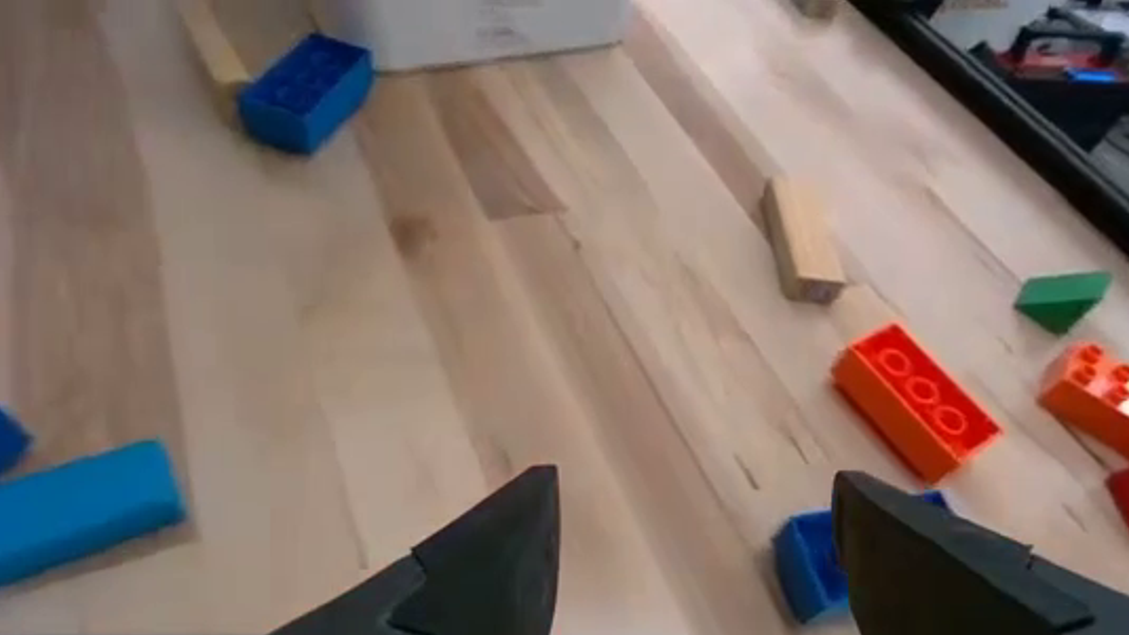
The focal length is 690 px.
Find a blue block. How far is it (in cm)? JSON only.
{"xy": [53, 515], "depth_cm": 19.0}
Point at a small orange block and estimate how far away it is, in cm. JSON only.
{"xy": [1123, 408], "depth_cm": 30.0}
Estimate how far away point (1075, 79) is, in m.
1.646
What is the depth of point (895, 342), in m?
0.293
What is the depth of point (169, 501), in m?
0.201
